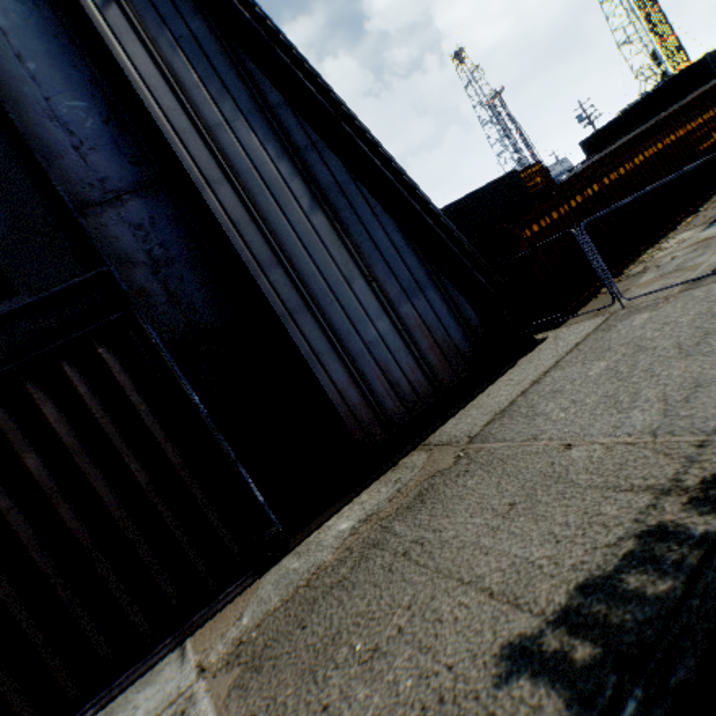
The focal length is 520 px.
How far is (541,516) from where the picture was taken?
15.9 ft

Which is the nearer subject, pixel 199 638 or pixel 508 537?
pixel 508 537

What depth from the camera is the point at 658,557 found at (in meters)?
3.52

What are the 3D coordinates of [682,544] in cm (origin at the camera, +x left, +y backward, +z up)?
(-223, -348, -127)

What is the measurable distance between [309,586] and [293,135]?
7668 millimetres

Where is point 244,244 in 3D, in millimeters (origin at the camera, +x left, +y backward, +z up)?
(1920, -9057, 1974)

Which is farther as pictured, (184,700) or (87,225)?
(87,225)

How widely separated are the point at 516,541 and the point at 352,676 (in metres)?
1.78

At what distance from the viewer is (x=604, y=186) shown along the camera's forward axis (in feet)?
48.6

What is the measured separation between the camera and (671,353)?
6327 millimetres

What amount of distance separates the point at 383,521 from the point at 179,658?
3049 mm

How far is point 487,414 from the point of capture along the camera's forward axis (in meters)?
8.56

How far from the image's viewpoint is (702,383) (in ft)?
17.1

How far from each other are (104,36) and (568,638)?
10560 millimetres

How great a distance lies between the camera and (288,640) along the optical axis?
225 inches

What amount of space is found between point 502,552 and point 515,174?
33449mm

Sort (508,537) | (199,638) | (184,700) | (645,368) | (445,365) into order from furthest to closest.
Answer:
(445,365) > (199,638) > (645,368) > (184,700) > (508,537)

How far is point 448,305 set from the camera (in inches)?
409

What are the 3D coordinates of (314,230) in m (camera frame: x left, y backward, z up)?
(0.77, -9.58, 2.38)

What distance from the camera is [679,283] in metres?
9.92

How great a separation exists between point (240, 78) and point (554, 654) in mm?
9960

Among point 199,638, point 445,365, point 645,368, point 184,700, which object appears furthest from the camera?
point 445,365

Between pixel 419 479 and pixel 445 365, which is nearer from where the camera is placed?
pixel 419 479
